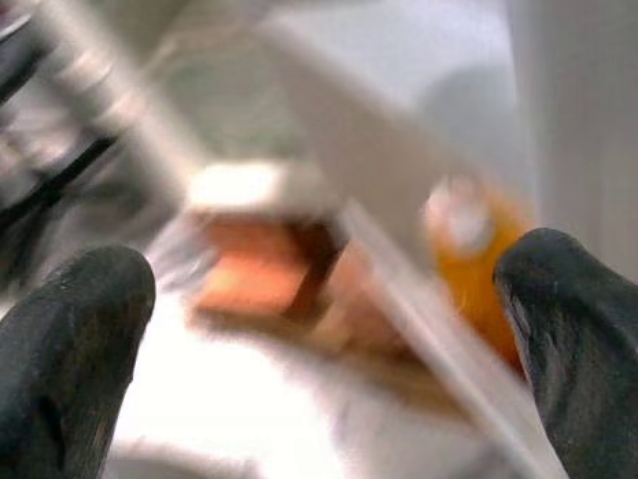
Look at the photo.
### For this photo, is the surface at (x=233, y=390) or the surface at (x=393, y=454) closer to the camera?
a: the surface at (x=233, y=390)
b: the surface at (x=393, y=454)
b: the surface at (x=393, y=454)

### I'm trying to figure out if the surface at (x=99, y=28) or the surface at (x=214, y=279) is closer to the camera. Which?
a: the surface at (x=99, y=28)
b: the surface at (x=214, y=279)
a: the surface at (x=99, y=28)

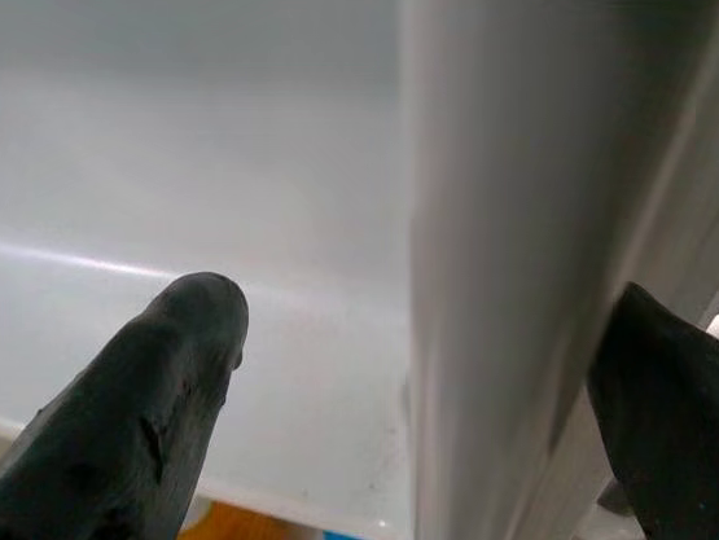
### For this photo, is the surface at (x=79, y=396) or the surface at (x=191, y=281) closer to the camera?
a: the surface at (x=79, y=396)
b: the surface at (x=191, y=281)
a: the surface at (x=79, y=396)

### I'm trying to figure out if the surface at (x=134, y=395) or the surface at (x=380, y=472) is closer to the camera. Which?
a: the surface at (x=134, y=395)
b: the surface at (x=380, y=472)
a: the surface at (x=134, y=395)

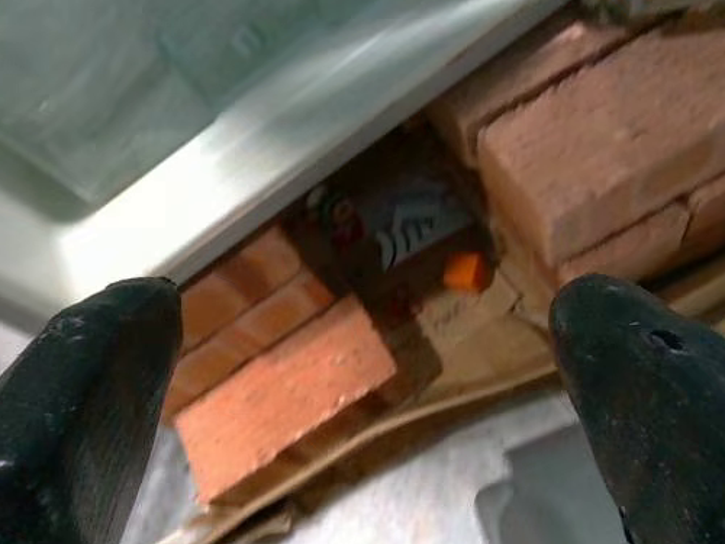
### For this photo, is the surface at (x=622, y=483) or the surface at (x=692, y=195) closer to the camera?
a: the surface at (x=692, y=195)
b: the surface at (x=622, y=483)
b: the surface at (x=622, y=483)

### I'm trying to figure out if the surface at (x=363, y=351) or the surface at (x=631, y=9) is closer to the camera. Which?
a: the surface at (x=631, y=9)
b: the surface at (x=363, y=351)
a: the surface at (x=631, y=9)

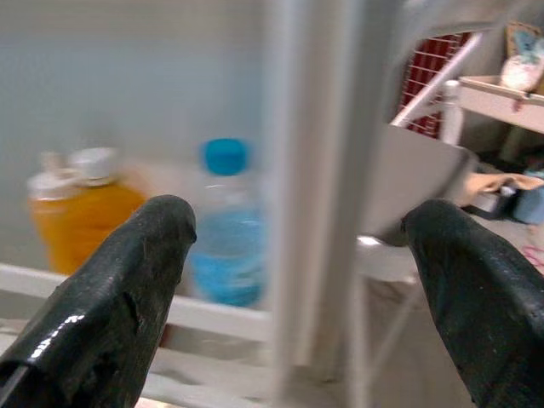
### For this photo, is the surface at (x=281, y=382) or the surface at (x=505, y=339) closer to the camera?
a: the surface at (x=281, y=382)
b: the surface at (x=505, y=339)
b: the surface at (x=505, y=339)

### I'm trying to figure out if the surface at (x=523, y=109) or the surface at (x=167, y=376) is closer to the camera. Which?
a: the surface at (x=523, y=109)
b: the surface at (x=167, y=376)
b: the surface at (x=167, y=376)

